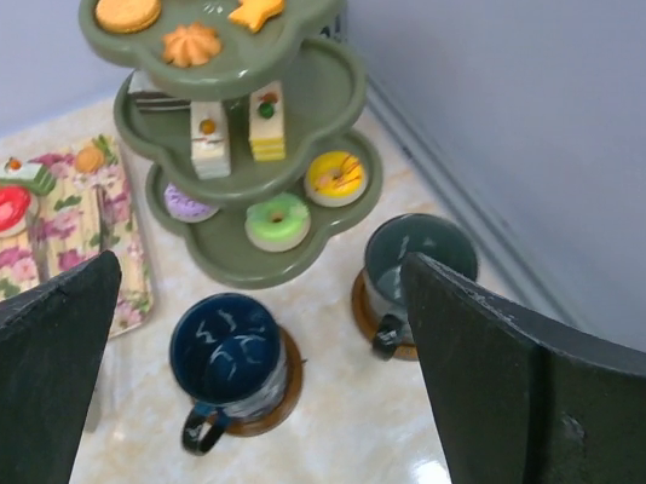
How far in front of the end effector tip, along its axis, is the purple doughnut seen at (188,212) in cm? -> Estimated 24.9 cm.
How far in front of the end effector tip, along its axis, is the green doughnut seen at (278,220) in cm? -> Estimated 23.3 cm.
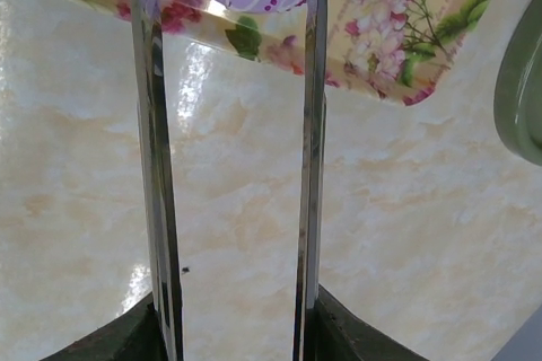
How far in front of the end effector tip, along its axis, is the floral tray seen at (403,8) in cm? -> Estimated 15.2 cm.
